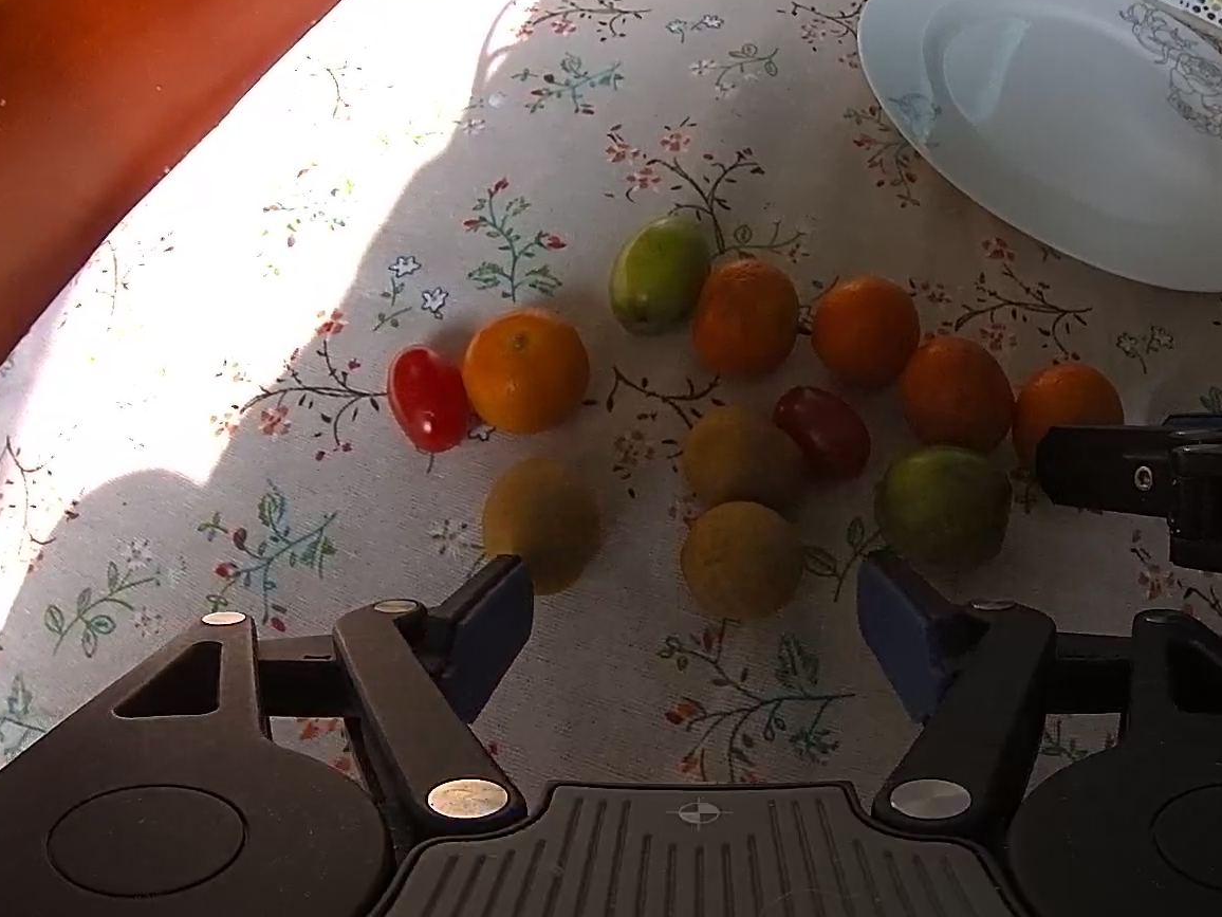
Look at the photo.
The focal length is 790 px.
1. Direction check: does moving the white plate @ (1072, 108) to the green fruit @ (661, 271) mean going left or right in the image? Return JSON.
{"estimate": "left"}
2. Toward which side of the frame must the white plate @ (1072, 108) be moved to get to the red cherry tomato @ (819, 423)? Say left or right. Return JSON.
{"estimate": "left"}
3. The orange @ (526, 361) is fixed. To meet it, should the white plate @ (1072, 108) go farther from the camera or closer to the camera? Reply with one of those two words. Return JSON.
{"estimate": "closer"}
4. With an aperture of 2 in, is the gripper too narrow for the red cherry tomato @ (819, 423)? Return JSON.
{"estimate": false}
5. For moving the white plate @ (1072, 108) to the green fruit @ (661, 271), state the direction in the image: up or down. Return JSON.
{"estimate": "down"}
